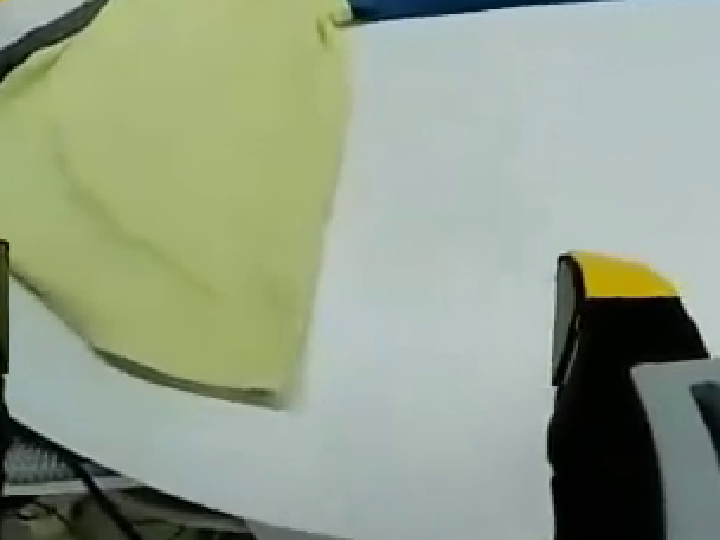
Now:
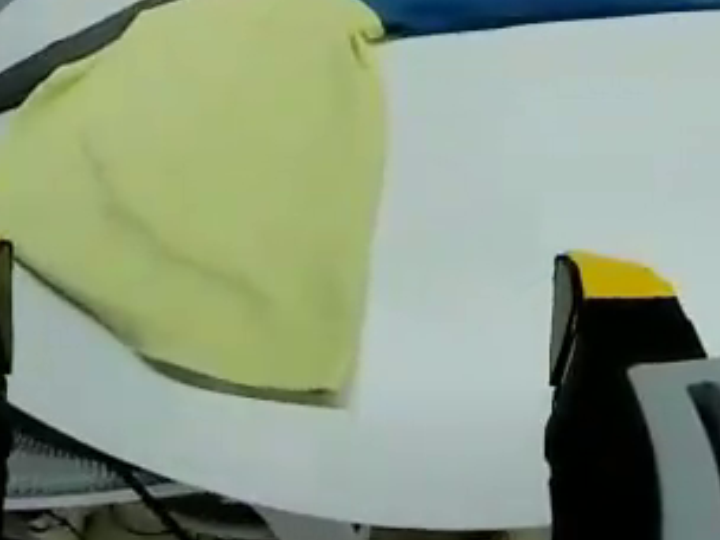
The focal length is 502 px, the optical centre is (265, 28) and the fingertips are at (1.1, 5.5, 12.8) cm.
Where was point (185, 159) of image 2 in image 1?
[148, 145]
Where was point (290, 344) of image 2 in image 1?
[237, 339]
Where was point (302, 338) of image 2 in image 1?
[249, 333]
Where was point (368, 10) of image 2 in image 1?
out of view
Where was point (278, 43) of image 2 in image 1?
[247, 27]
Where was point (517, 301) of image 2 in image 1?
[487, 295]
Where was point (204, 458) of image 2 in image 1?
[148, 453]
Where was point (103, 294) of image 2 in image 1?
[59, 283]
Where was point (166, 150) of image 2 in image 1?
[130, 135]
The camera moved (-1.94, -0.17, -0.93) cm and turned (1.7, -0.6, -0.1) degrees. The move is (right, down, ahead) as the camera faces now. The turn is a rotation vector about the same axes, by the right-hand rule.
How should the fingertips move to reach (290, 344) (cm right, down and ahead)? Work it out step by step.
Same point in image 1: (237, 339)
Lens distortion: too large to triangulate
Depth ≈ 17.8 cm
Right of the camera ≈ 1.0 cm
Down from the camera ≈ 13.1 cm
From the fingertips = (right, down, depth) − fingertips = (1.0, 13.1, 17.8) − (1.1, 5.5, 12.8) = (-0.1, 7.6, 5.0) cm
Would closing now pinch that exact spot? no
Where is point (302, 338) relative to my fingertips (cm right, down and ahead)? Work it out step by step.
Same point in image 1: (249, 333)
Lens distortion: too large to triangulate
Depth ≈ 17.9 cm
Right of the camera ≈ 1.5 cm
Down from the camera ≈ 12.8 cm
From the fingertips = (right, down, depth) − fingertips = (1.5, 12.8, 17.9) − (1.1, 5.5, 12.8) = (0.4, 7.3, 5.1) cm
Would closing now pinch that exact spot? no
